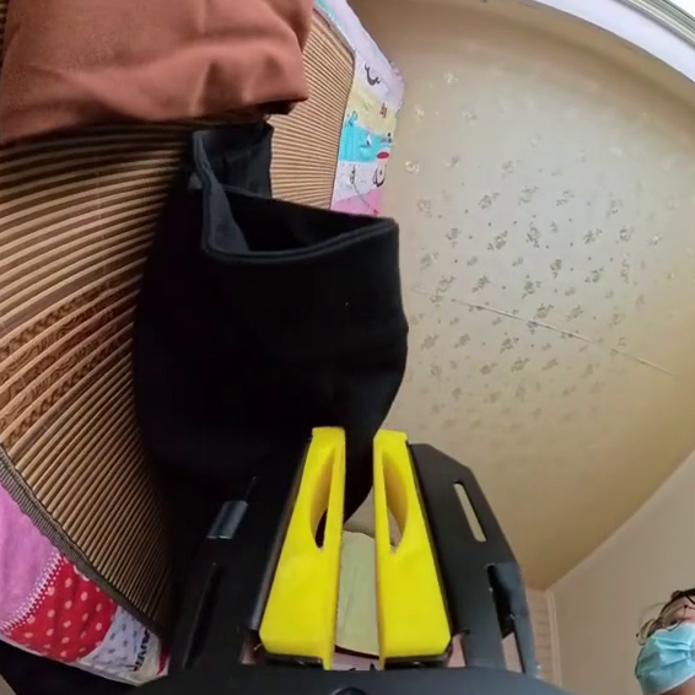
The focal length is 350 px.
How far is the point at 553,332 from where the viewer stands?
62.23 inches

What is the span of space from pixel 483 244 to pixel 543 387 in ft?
2.716

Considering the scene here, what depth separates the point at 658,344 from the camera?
1427mm

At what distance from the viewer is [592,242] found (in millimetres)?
1367

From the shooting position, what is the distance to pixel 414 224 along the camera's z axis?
5.033 ft

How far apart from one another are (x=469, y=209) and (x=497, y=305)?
467mm

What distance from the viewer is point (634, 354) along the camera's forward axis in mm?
1496

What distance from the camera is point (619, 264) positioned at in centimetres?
136.2

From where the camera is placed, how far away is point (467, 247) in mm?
1525

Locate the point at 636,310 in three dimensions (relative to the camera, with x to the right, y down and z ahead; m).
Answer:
(1.433, -0.282, 1.411)

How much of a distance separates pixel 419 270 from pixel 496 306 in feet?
1.329

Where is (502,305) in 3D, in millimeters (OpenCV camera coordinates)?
(736, -228, 1591)

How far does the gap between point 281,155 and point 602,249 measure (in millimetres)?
1511

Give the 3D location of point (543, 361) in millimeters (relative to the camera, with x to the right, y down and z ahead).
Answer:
(1014, 32, 1652)

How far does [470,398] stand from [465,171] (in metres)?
1.150

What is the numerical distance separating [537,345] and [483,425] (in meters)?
0.562

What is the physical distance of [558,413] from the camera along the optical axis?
1.745 m

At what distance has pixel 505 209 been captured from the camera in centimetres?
142.2
